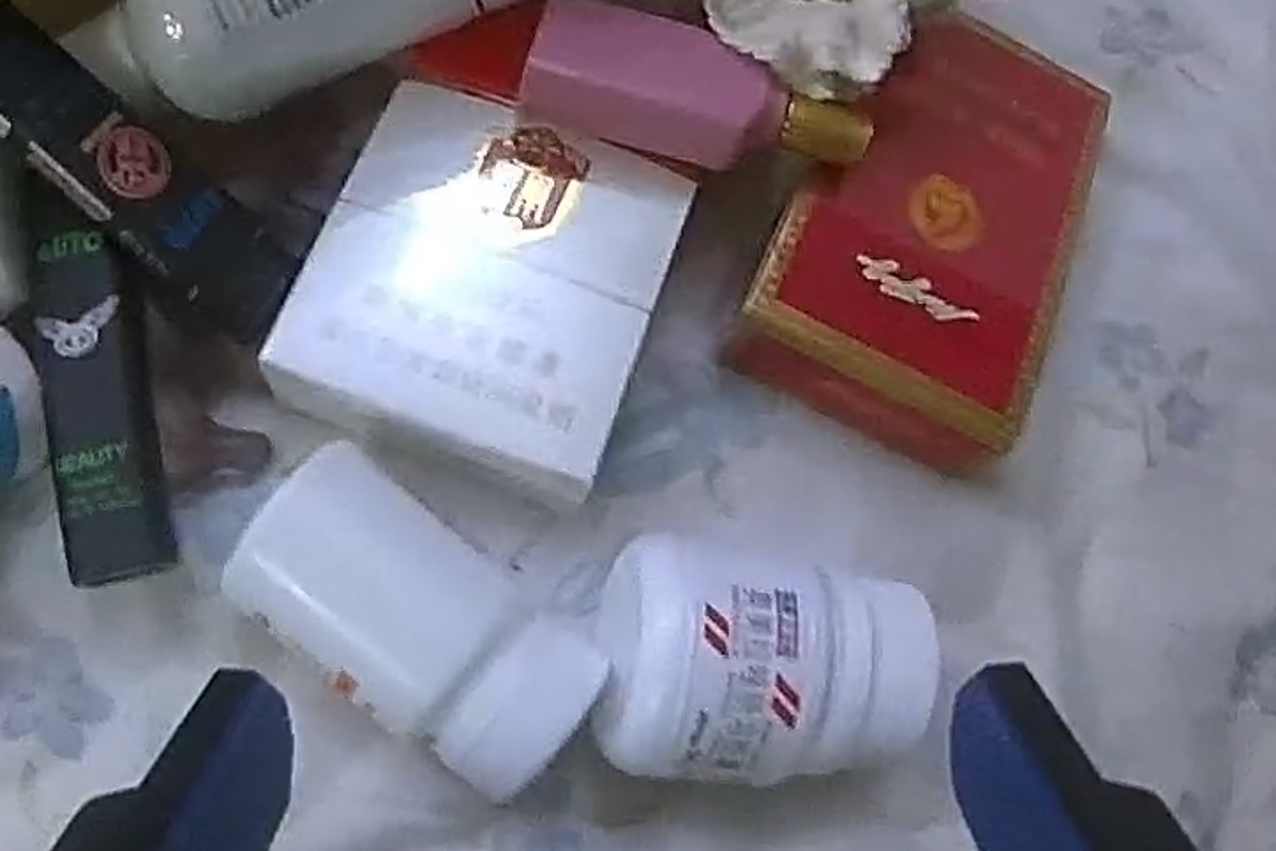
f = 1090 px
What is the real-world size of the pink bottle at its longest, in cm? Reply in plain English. Tip to tip, the pink bottle measures about 6.0 cm.
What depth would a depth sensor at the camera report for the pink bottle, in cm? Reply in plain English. In this image, the depth of the pink bottle is roughly 17.7 cm.
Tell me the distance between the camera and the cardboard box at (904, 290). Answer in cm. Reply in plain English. The cardboard box at (904, 290) is at a depth of 18.7 cm.
